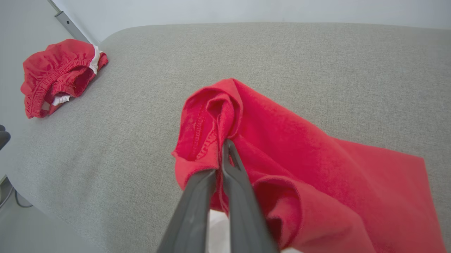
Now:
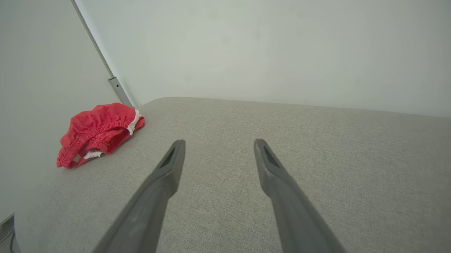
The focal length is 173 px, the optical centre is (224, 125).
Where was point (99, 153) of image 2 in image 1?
[67, 97]
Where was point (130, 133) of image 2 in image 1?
[94, 71]
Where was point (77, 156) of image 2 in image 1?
[45, 104]
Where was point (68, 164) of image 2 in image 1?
[39, 114]
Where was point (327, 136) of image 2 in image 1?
[297, 51]
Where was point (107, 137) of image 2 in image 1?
[70, 79]
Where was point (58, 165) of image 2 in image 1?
[29, 116]
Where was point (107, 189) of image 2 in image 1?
[86, 129]
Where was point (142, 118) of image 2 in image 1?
[104, 55]
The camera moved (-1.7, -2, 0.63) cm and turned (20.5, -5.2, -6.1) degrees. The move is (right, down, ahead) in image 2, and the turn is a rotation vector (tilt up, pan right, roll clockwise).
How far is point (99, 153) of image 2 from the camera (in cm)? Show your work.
In image 1: (67, 97)
Lens distortion: too large to triangulate
Estimated depth ≈ 35.1 cm
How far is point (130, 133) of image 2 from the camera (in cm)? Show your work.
In image 1: (94, 71)
Lens distortion: small
Corrected for the turn = (94, 71) rotated by (-20.5, 5.2, 6.1) degrees = (126, 125)
Disparity in y = 125 − 133 = -8 px, too small to triangulate
Estimated depth ≈ 37.9 cm
